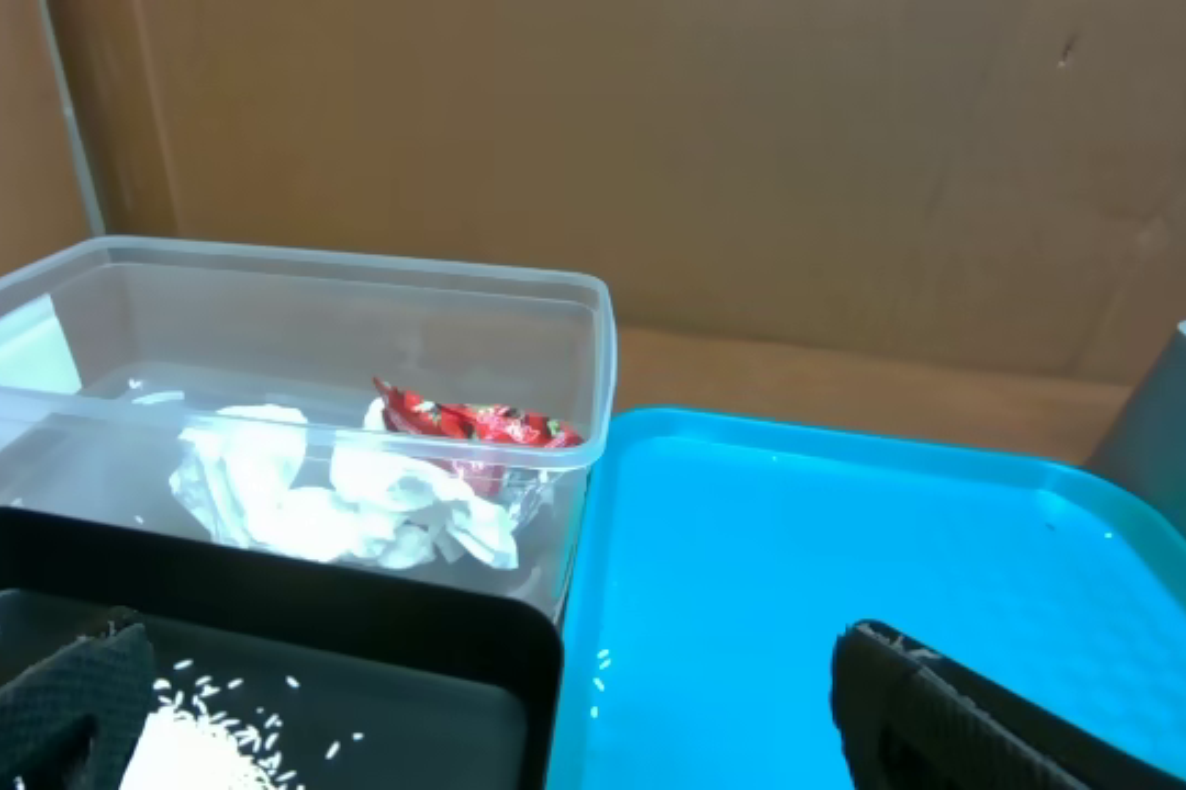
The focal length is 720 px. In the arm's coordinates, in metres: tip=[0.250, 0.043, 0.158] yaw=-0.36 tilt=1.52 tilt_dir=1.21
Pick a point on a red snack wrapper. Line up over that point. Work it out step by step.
Red snack wrapper: pixel (414, 415)
Where the gripper would land: below the picture
Error right in the picture ≈ -0.036 m
Error up in the picture ≈ 0.243 m
Picture right, in the arm's axes = (cos(yaw), sin(yaw)) = (cos(-0.36), sin(-0.36)) = (0.936, -0.352)
Picture up, in the arm's axes = (-sin(yaw), cos(yaw)) = (0.352, 0.936)
Move = error right × picture right + error up × picture up = -0.036 × (0.936, -0.352) + 0.243 × (0.352, 0.936) = (0.052, 0.240) m
Goal = tip + move = (0.250, 0.043) + (0.052, 0.240) = (0.302, 0.283) m
Length of the move = √(0.052² + 0.240²) = 0.246 m
Lined up before the move (within 0.02 m)? 0.246 ≥ 0.02, so no
